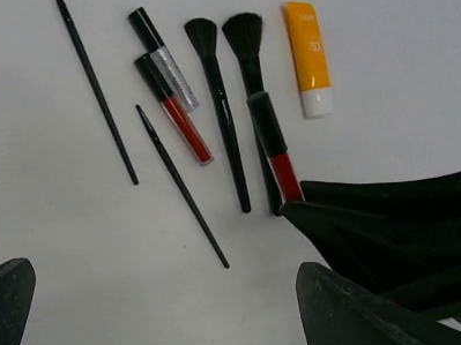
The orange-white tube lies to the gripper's right.
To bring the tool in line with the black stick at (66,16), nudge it left.
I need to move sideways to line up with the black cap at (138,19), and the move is 2.9 cm to the left.
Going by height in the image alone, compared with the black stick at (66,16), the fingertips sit lower.
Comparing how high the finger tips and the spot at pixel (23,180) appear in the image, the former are lower.
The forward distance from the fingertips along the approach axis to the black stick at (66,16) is 23.4 cm.
